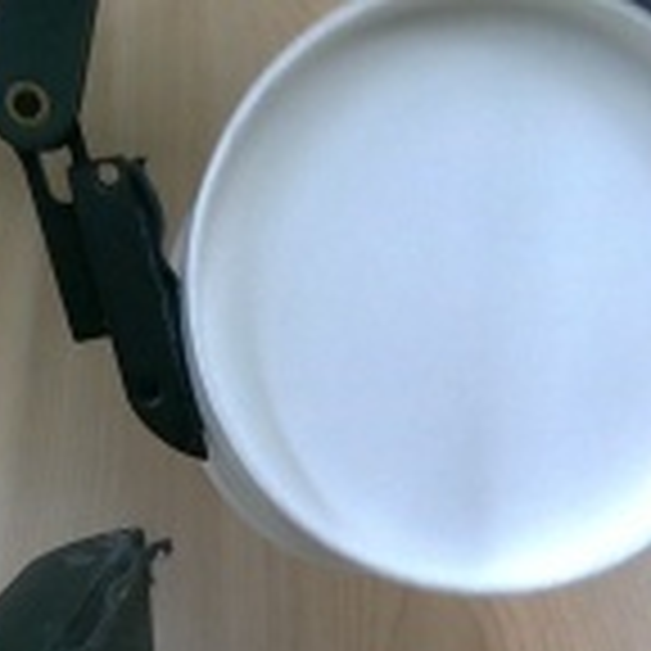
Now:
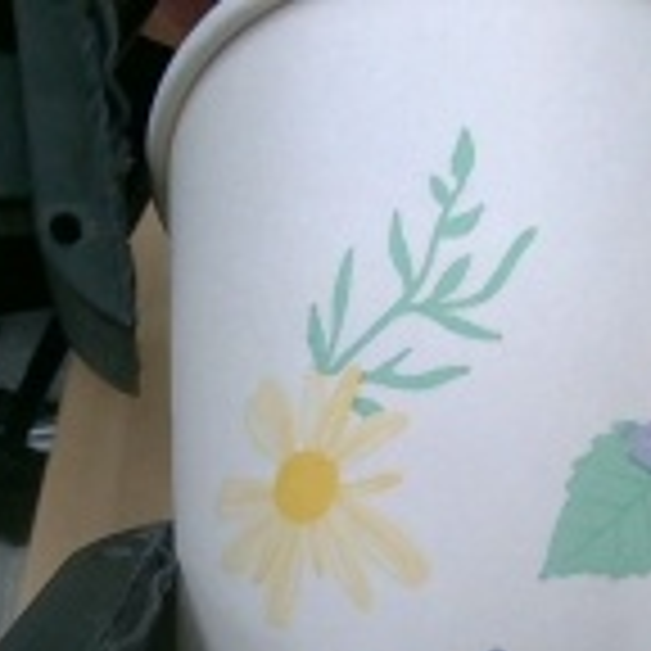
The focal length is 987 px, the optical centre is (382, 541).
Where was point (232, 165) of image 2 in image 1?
out of view
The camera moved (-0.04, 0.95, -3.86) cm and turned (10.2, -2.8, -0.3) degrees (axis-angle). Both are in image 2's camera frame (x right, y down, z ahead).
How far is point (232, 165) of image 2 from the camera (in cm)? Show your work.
Match in image 1: out of view, so can't triangulate
Depth ~ 8.0 cm
